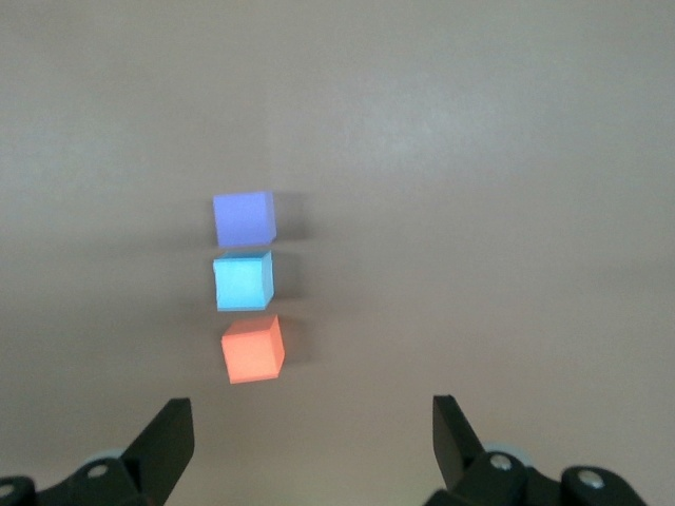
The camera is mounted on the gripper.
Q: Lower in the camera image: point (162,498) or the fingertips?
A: Point (162,498).
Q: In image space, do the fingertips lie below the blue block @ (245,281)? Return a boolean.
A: True.
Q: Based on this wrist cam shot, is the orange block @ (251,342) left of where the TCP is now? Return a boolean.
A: True
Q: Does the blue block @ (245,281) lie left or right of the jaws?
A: Left.
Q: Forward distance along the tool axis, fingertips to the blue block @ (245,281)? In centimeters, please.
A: 33.1 cm.
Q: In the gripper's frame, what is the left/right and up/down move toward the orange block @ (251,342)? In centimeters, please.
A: Left 9.7 cm, then down 9.0 cm.
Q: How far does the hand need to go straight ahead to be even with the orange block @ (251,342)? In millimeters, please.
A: 341 mm.
